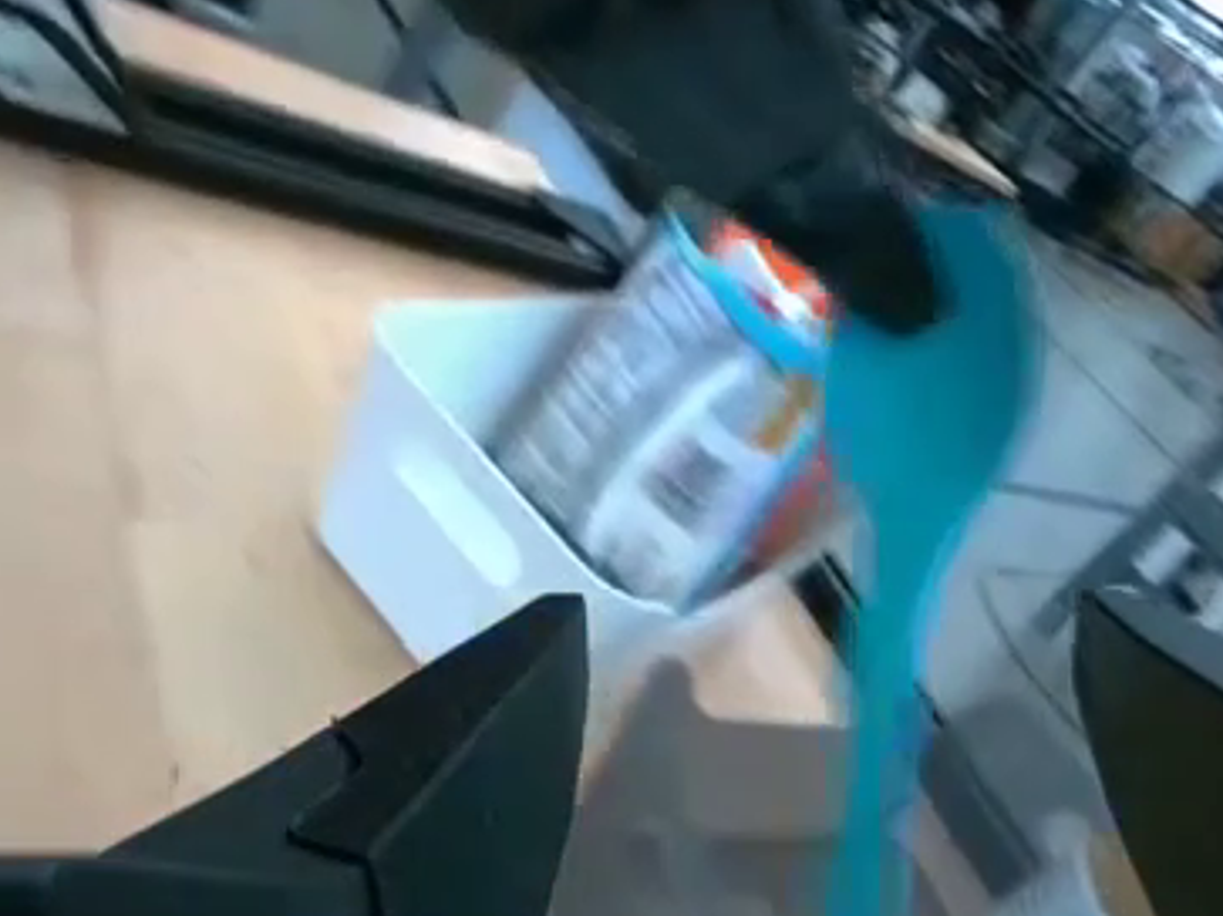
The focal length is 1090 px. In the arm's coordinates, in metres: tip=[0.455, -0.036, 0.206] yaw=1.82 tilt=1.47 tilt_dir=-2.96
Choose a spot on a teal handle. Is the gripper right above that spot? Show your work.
Teal handle: at (914, 547)
Going straight down, the gripper lands: below the image
Offset right in the image: about 0.027 m
Offset up in the image: about 0.051 m
Image right, in the arm's axes = (cos(yaw), sin(yaw)) = (cos(1.82), sin(1.82)) = (-0.247, 0.969)
Image up, in the arm's axes = (-sin(yaw), cos(yaw)) = (-0.969, -0.247)
Move = offset right * image right + offset up * image up = 0.027 * (-0.247, 0.969) + 0.051 * (-0.969, -0.247) = (-0.056, 0.014) m
Goal = tip + move = (0.455, -0.036) + (-0.056, 0.014) = (0.399, -0.022) m
Length of the move = sqrt((-0.056)^2 + 0.014^2) = 0.058 m
Lined up (within 0.02 m)? 0.058 >= 0.02, so no
